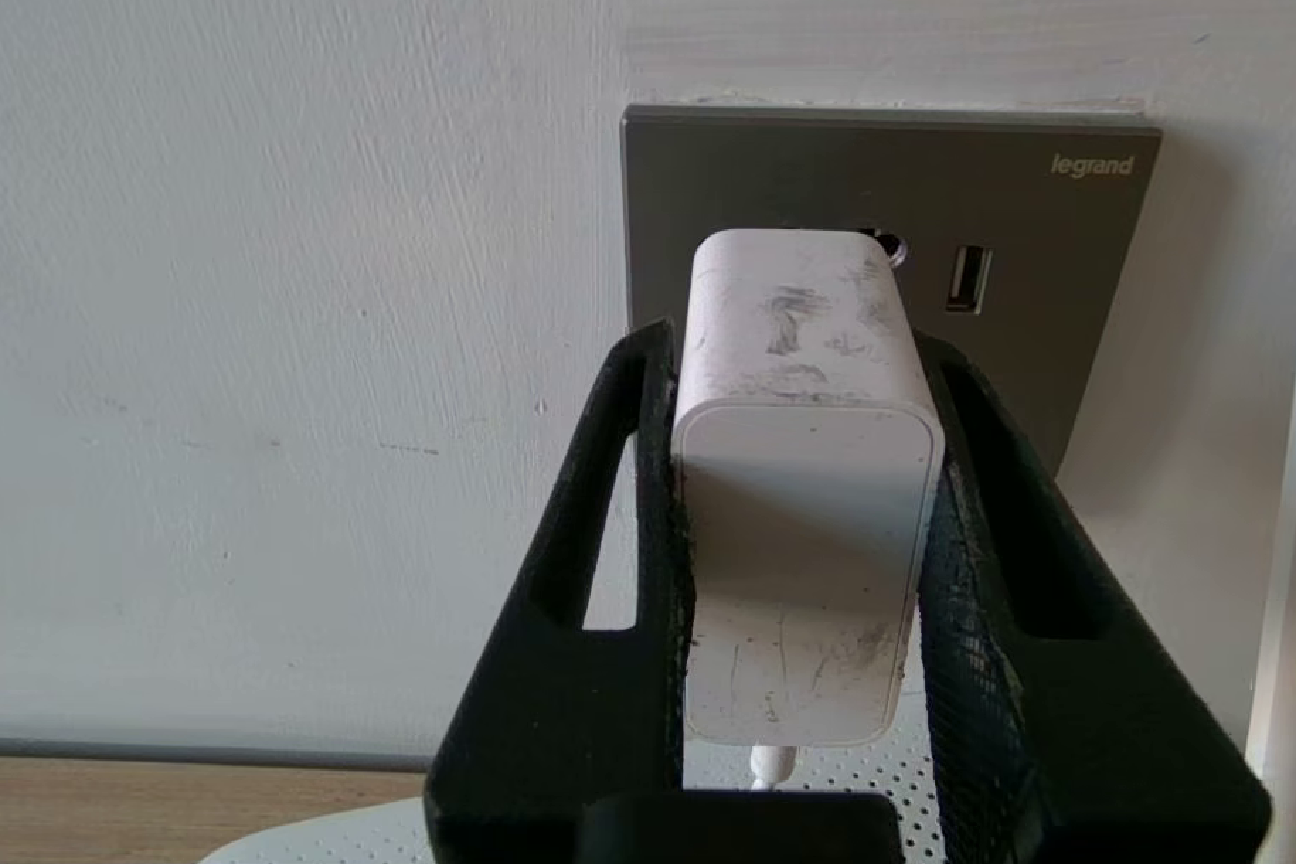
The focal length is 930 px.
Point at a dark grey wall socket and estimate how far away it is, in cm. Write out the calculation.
Pixel: (1033, 244)
Edge pixels: (621, 146), (1112, 300)
Size in pixels = sqrt((1112 - 621)**2 + (300 - 146)**2) = 515 px
Real size ~ 9.1 cm
Distance = focal length * real size / size in pixels = 930 * 9.1 / 515 = 16.4 cm
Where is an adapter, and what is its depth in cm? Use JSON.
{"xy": [809, 482], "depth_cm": 10.0}
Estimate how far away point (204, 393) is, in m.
0.20
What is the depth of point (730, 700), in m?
0.12
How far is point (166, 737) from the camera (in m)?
0.27
